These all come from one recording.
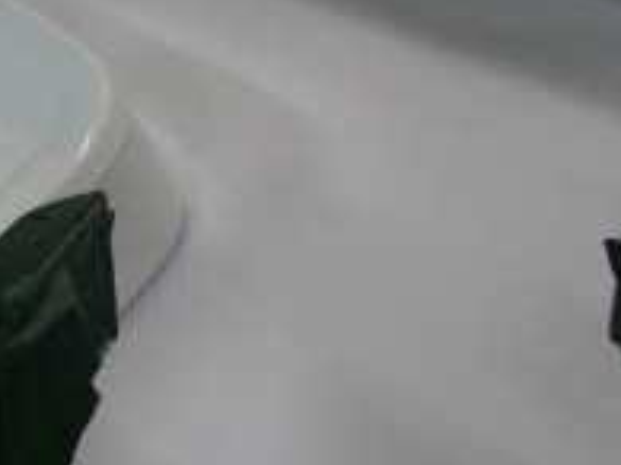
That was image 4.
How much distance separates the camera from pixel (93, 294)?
About 3.5 inches

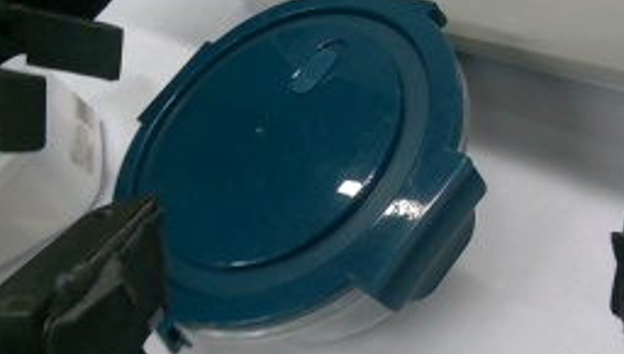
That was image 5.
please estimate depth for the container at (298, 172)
About 7.1 inches

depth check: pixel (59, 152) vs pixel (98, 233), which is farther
Pixel (59, 152)

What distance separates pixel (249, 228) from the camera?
About 7.1 inches

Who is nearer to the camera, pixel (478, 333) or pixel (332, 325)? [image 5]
Pixel (332, 325)

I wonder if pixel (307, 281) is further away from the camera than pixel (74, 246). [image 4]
Yep

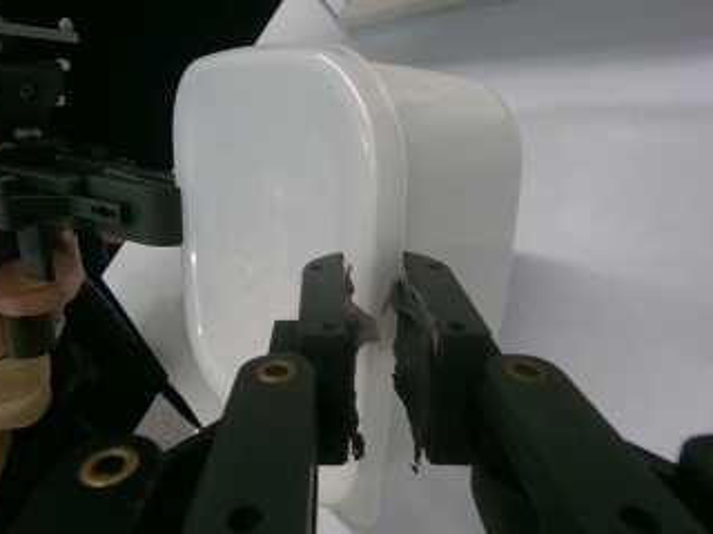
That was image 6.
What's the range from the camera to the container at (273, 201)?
About 5.8 inches

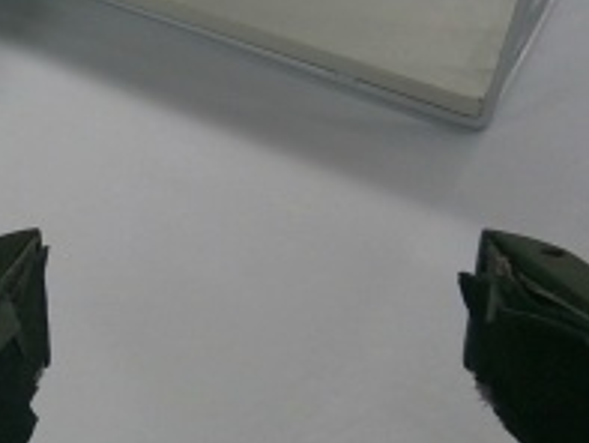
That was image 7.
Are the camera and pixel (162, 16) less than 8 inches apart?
Nope

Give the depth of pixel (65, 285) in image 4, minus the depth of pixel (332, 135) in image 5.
-4.0 inches

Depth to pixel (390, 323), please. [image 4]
About 7.6 inches

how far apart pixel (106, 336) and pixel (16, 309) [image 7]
About 5.7 inches

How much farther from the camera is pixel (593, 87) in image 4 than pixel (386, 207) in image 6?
4.6 inches

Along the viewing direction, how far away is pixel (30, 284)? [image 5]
About 2.6 inches

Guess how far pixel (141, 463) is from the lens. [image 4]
About 7.5 inches

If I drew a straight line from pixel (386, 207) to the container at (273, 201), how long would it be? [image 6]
About 2.4 inches

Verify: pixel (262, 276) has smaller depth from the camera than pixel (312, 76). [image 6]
Nope

